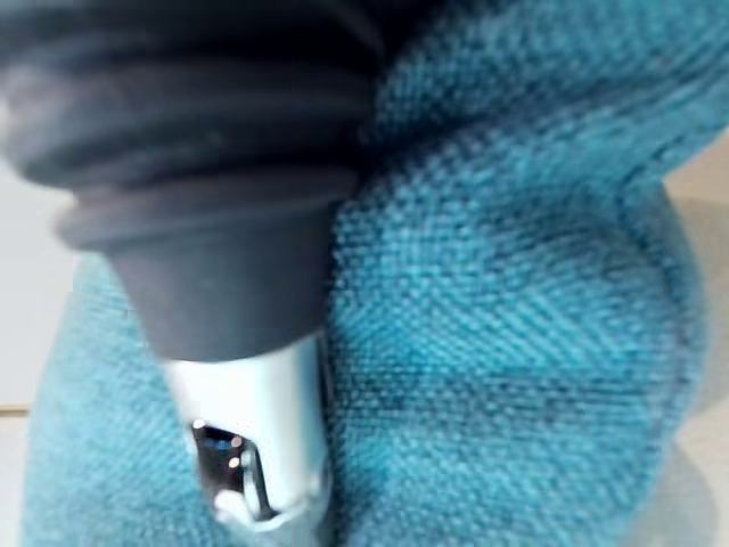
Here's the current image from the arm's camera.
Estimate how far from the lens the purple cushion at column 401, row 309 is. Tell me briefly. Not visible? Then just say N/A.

N/A

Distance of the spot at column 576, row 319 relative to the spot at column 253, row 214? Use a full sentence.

The estimated distance from the spot at column 576, row 319 to the spot at column 253, row 214 is 3.0 in.

